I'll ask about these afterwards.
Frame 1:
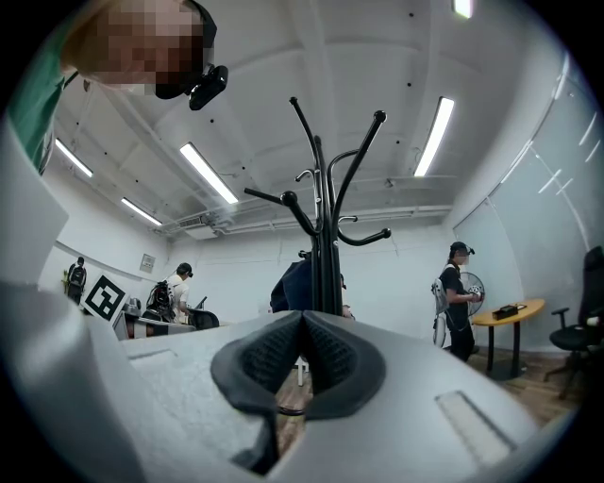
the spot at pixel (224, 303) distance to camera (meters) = 3.00
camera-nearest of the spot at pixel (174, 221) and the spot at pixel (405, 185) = spot at pixel (405, 185)
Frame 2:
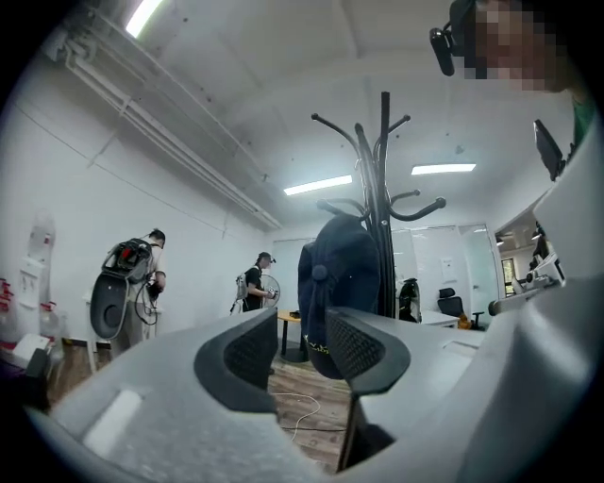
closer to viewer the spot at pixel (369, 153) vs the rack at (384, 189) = rack at (384, 189)
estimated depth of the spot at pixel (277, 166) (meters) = 3.13
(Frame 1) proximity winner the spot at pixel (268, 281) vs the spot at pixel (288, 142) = spot at pixel (288, 142)
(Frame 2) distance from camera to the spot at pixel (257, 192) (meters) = 3.32
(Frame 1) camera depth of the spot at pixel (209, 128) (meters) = 1.84
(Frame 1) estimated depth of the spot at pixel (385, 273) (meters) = 2.53
